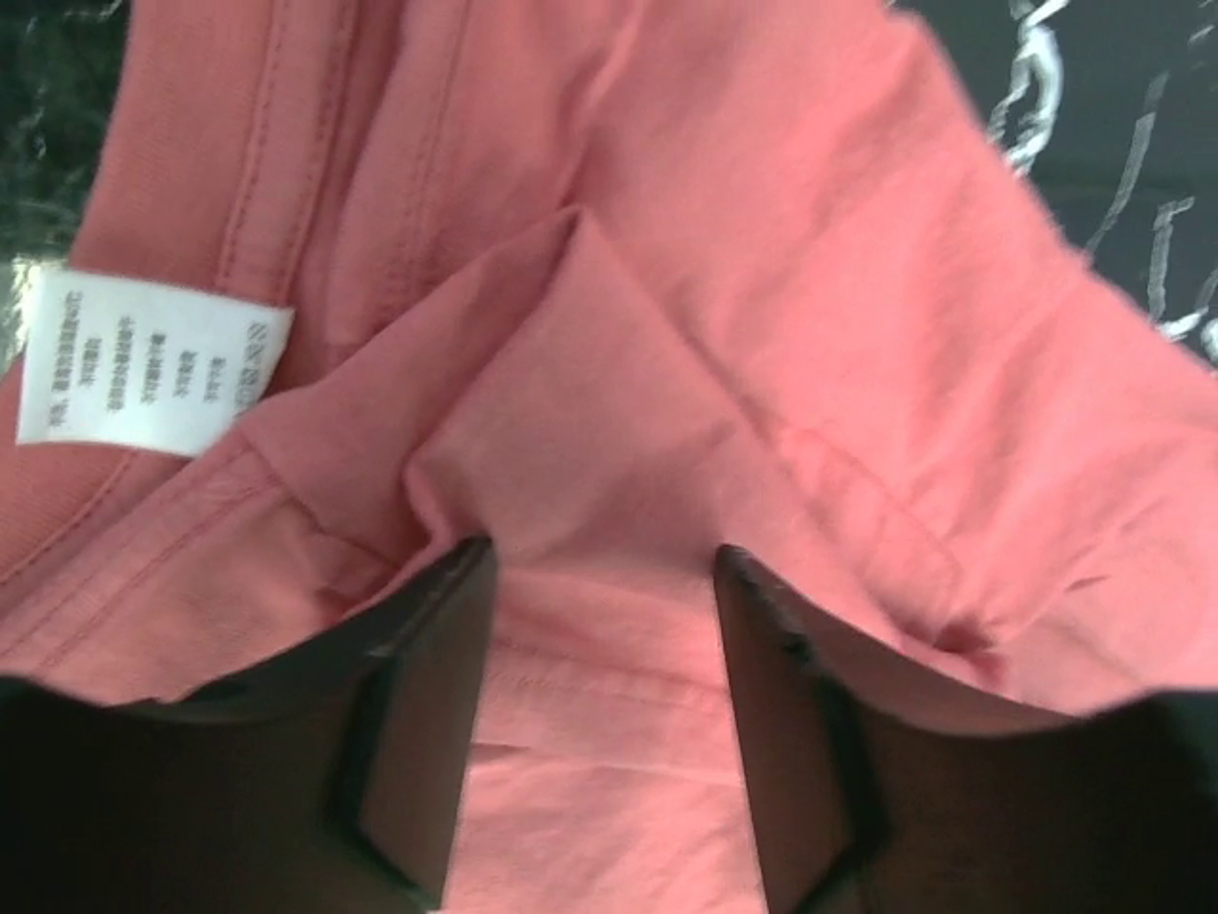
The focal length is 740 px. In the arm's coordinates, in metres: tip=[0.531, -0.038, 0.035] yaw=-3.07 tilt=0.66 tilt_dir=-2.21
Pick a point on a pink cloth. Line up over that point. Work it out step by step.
Pink cloth: at (657, 284)
Where the gripper would land: (593, 550)
Gap right in the picture ≈ 0.016 m
Gap up in the picture ≈ 0.052 m
Picture right, in the arm's axes = (cos(yaw), sin(yaw)) = (cos(-3.07), sin(-3.07)) = (-0.997, -0.072)
Picture up, in the arm's axes = (-sin(yaw), cos(yaw)) = (0.072, -0.997)
Move = gap right × picture right + gap up × picture up = 0.016 × (-0.997, -0.072) + 0.052 × (0.072, -0.997) = (-0.012, -0.053) m
New position = tip + move = (0.531, -0.038) + (-0.012, -0.053) = (0.519, -0.091) m
Distance to move = √((-0.012)² + (-0.053)²) = 0.054 m
Lined up before moving (within 0.02 m)? 0.054 ≥ 0.02, so no
